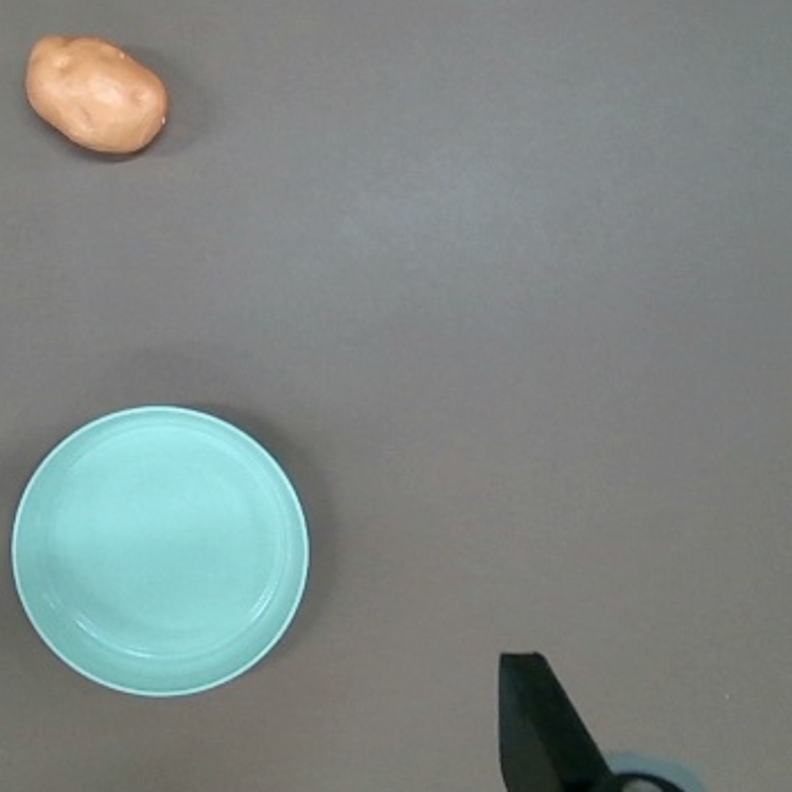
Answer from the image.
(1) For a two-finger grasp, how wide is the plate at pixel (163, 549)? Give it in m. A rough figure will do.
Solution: Probably around 0.20 m.
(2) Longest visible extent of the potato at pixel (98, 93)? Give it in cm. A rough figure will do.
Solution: It's about 9 cm long.
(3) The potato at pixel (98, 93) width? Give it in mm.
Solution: Around 65 mm across.
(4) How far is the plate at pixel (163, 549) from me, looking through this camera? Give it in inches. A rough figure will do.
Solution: 24 in.
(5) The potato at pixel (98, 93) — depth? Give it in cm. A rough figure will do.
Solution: Estimated at 54 cm.
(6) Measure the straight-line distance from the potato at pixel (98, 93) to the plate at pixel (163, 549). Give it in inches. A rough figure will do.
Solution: Best guess: 12 in.
